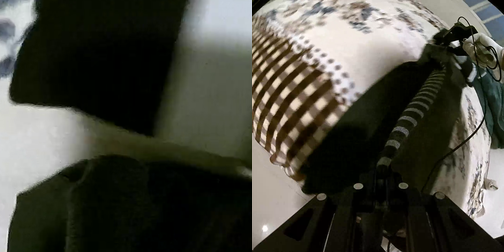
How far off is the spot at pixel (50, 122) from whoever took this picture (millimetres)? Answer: 153 millimetres
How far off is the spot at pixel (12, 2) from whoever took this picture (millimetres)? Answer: 169 millimetres
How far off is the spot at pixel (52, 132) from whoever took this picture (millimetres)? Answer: 152 millimetres
